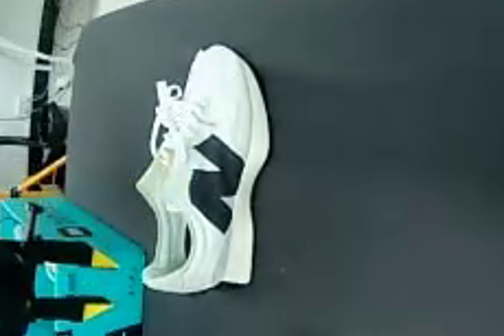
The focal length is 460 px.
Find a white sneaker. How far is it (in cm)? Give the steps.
Position in the image: (209, 146)
Opposite edges: (184, 294), (220, 46)
Size in pixels = sqrt((220 - 184)**2 + (294 - 46)**2) = 251 px
Actual size ~ 28.7 cm
Depth = focal length * actual size / size in pixels = 460 * 28.7 / 251 = 52.6 cm
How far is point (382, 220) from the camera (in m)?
0.405
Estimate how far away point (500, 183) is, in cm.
31.5
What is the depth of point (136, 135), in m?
0.757
